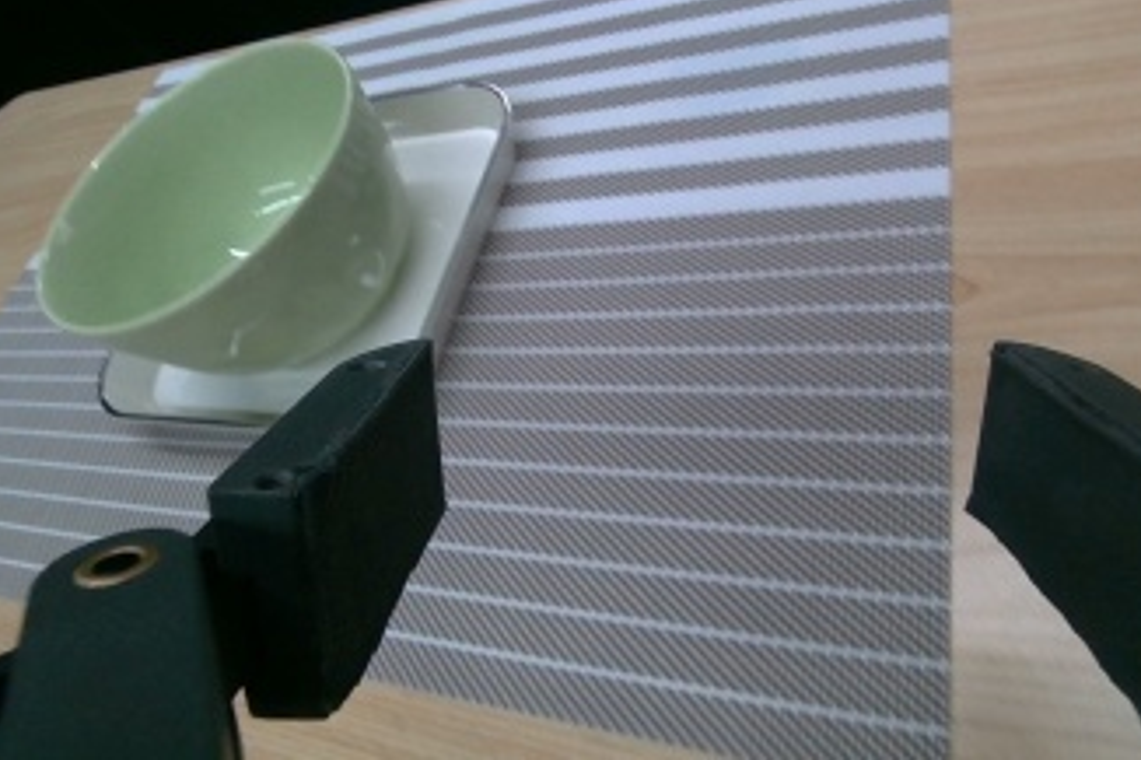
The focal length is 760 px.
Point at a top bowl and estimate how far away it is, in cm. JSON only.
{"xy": [211, 243], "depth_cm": 30.2}
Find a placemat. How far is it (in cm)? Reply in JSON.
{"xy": [680, 586], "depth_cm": 18.8}
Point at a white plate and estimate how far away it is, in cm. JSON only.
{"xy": [449, 120], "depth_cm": 31.5}
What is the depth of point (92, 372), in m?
0.327
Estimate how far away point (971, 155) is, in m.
0.222
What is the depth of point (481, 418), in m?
0.238
